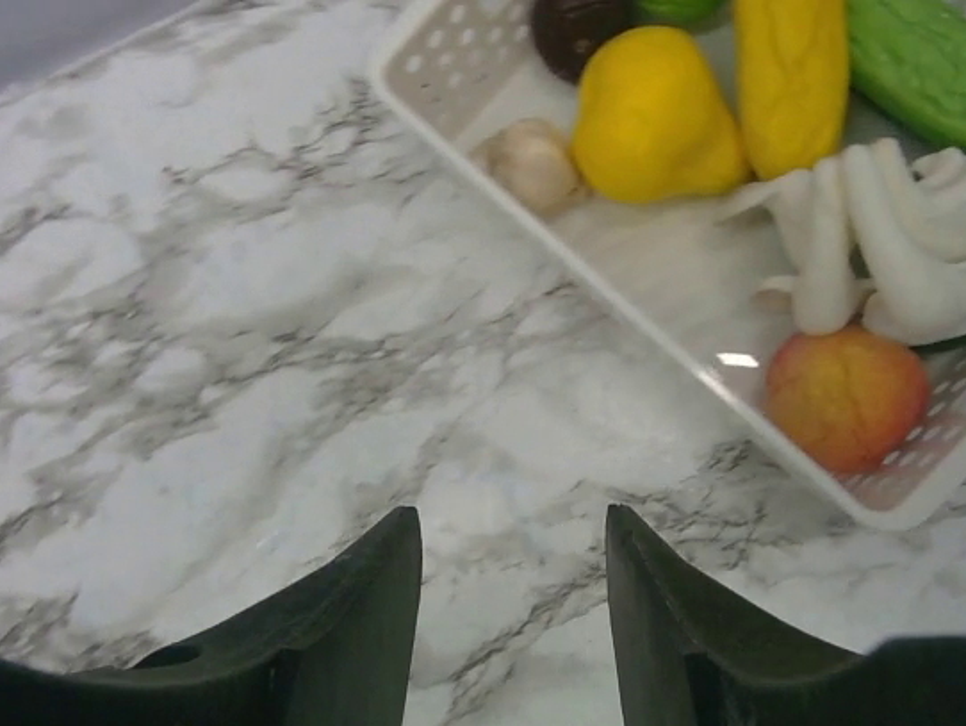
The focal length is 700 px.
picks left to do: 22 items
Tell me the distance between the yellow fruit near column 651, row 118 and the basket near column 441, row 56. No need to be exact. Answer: 0.10 meters.
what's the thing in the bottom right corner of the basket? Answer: It's a round red and orange fruit that looks like a peach.
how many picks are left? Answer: There are 22 items left to pick.
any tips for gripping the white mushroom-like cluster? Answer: Use a light grip around a thick part, since the thin lobes could bend or tear.
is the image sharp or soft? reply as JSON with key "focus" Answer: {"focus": "soft"}
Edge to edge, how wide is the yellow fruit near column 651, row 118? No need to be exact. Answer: 0.07 meters.
